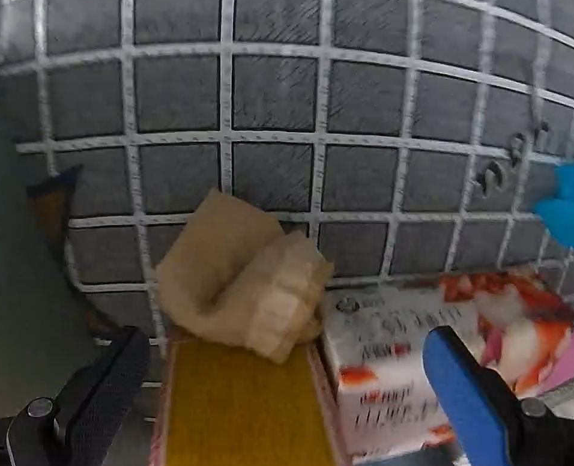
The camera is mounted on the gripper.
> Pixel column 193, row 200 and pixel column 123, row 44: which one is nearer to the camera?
pixel column 123, row 44
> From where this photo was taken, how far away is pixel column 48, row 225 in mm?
Roughly 158 millimetres.
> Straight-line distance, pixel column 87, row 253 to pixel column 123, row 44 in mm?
I'd say 103 millimetres.
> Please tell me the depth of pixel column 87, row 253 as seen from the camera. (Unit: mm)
Somewhere near 169 millimetres.
